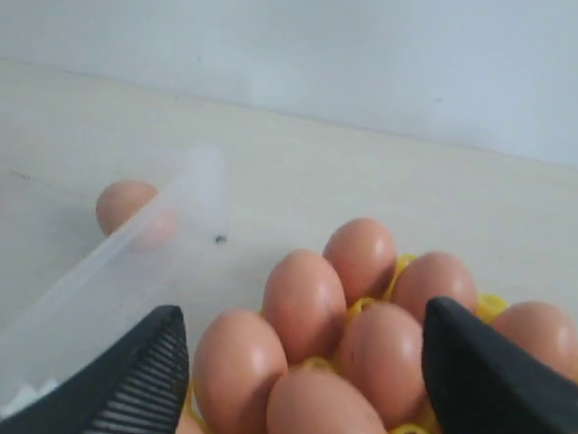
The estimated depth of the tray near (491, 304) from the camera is 25.5 centimetres.
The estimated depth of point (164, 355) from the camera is 9.4 centimetres.
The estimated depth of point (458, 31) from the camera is 40.9 centimetres.
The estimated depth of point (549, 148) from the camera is 44.9 centimetres.
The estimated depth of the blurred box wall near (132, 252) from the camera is 26.7 centimetres.
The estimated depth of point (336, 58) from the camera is 45.8 centimetres.
